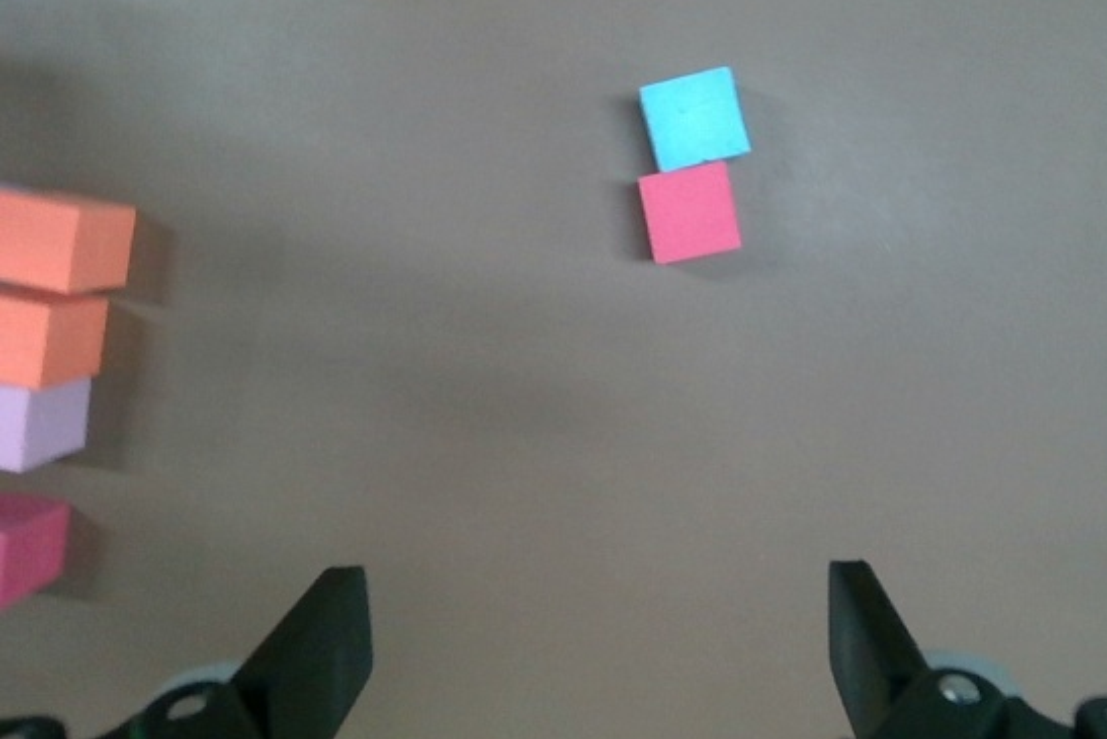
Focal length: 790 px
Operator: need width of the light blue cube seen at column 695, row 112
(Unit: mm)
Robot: 62 mm wide.
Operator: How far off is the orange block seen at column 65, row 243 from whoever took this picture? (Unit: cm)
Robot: I'd say 52.5 cm.
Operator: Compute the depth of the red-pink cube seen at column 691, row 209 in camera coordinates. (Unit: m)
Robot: Maybe 0.528 m.
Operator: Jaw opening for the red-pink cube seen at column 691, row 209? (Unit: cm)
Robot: Around 5.8 cm, I'd say.
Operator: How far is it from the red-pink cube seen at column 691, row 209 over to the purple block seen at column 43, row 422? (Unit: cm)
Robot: 48.3 cm or so.
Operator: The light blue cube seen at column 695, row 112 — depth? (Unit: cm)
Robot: I'd say 52.2 cm.
